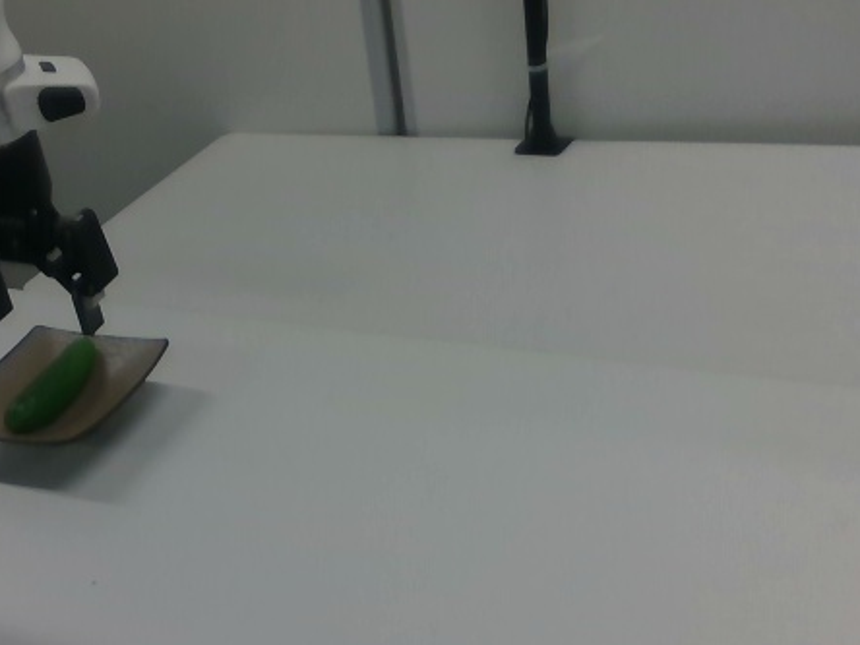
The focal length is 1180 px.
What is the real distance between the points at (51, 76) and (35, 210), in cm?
9.9
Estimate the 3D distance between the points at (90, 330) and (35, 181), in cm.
12.8
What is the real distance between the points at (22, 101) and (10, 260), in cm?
14.2
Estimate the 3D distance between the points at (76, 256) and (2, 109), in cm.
12.0
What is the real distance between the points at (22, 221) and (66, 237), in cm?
4.0
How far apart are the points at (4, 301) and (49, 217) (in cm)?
11.8
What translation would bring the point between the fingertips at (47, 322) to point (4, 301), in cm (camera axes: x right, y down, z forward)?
-3.8, -1.8, 1.5
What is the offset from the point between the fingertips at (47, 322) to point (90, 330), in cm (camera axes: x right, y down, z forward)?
4.0, 0.8, -3.0
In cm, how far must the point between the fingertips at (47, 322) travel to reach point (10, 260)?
6.6
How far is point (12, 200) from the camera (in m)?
0.853
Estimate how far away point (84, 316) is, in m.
0.917
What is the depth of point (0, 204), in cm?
85.2
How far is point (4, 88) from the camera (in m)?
0.810
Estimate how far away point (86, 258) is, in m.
0.873
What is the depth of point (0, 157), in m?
0.838
